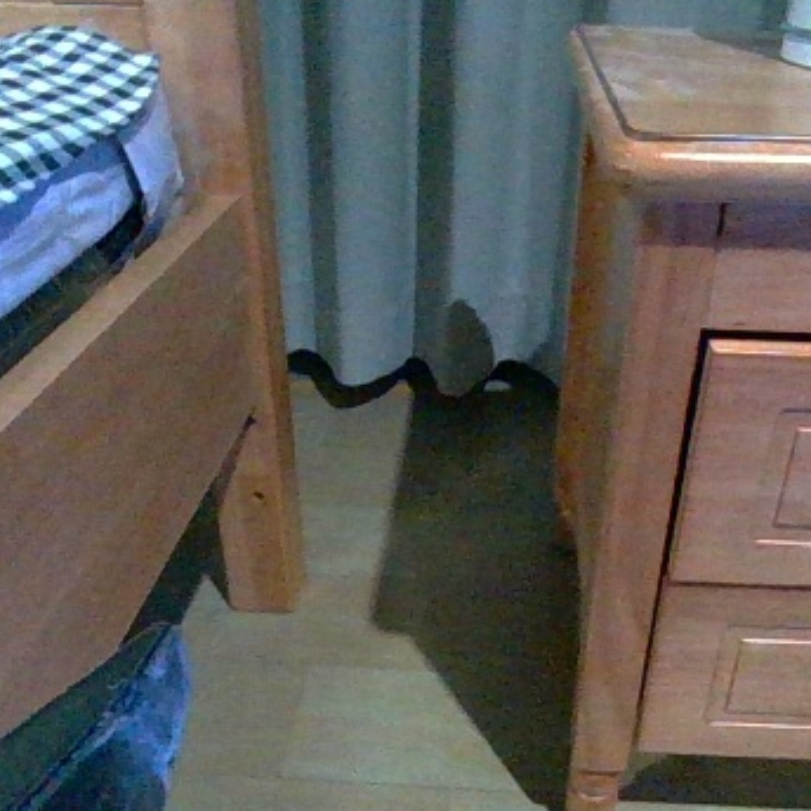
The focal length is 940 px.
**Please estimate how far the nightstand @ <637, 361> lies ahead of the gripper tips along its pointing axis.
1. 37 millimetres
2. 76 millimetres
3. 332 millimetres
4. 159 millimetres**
3. 332 millimetres

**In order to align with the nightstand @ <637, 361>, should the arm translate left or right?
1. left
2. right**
2. right

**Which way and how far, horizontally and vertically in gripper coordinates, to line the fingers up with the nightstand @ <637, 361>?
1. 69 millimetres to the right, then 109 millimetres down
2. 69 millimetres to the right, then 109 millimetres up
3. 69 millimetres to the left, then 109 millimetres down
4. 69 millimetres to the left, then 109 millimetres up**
1. 69 millimetres to the right, then 109 millimetres down

